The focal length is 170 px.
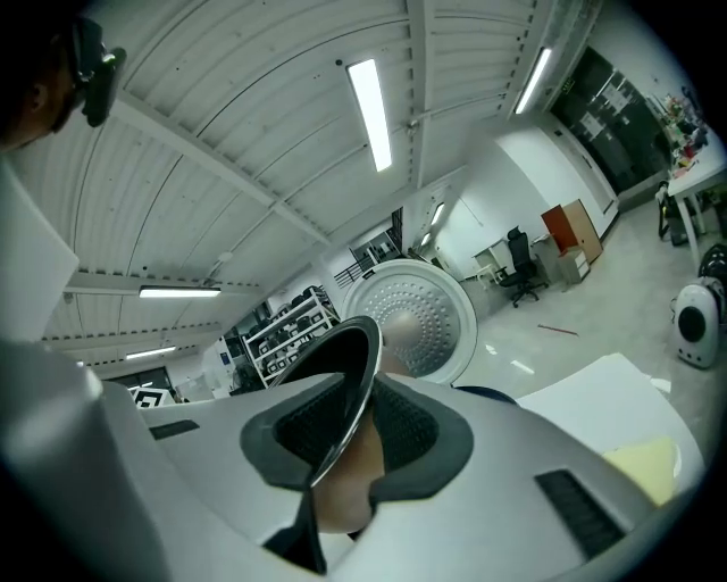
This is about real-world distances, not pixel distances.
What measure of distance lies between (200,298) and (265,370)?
1901 millimetres

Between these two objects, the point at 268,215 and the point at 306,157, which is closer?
the point at 306,157

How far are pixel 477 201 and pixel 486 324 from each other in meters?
2.546

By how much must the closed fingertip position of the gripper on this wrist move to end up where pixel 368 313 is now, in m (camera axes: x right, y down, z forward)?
(0.023, 0.001, 0.253)

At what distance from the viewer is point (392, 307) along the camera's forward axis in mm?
335

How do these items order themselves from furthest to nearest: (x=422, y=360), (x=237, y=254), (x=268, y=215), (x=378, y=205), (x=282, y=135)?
(x=378, y=205), (x=237, y=254), (x=268, y=215), (x=282, y=135), (x=422, y=360)

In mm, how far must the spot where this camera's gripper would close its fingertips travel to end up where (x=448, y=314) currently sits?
240

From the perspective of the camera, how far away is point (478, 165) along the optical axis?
7.787 feet

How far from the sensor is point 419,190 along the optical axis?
9.600 feet

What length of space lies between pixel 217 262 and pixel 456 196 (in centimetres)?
501.2

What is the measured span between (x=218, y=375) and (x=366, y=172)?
20.873ft

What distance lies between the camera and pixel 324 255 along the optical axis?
3390 millimetres

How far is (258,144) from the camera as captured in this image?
113.3cm

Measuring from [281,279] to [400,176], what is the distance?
3052 mm

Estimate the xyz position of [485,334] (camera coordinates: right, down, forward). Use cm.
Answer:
(177.3, 67.2, 208.7)

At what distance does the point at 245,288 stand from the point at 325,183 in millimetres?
2611

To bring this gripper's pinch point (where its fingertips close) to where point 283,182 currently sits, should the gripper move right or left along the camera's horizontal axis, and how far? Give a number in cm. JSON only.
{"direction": "left", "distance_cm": 87.2}

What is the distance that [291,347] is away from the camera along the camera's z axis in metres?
3.124

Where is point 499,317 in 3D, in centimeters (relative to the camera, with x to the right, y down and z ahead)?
(214.2, 46.8, 222.2)

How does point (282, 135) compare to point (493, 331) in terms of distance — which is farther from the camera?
point (493, 331)

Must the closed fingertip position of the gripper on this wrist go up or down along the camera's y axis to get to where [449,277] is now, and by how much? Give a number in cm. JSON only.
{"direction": "up", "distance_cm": 6.9}

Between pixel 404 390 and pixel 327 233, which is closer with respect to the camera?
pixel 404 390

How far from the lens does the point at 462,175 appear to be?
9.581 feet

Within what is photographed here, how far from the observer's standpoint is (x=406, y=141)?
1914 millimetres

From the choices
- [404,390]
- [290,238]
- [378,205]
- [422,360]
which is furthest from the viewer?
[378,205]

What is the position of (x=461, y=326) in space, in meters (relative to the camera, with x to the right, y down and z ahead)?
(0.174, 0.068, 0.269)

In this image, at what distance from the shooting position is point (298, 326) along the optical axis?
118.93 inches
